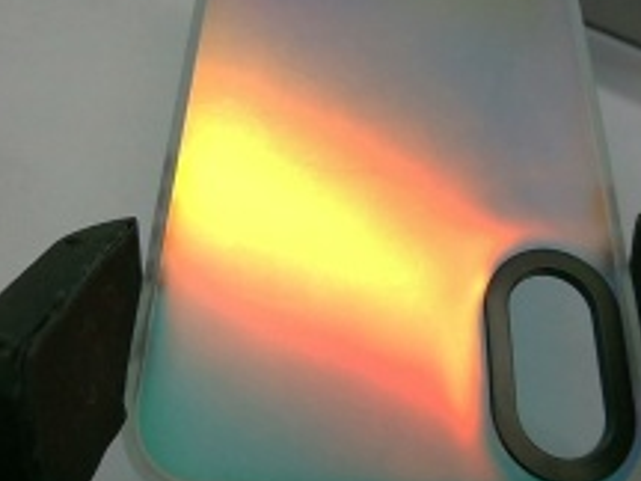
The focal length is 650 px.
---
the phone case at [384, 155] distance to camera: 4.3 inches
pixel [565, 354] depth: 5.3 inches
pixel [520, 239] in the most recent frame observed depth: 4.0 inches
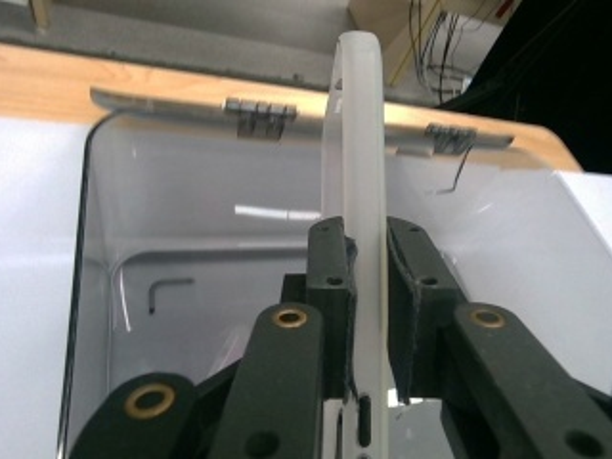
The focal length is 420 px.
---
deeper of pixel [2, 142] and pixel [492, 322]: pixel [2, 142]
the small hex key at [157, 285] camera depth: 8.5 inches
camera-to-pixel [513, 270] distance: 9.7 inches
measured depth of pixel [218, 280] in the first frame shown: 3.8 inches
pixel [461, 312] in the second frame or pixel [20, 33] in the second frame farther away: pixel [20, 33] in the second frame
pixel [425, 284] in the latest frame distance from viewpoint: 3.0 inches
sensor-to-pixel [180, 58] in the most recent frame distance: 51.6 inches
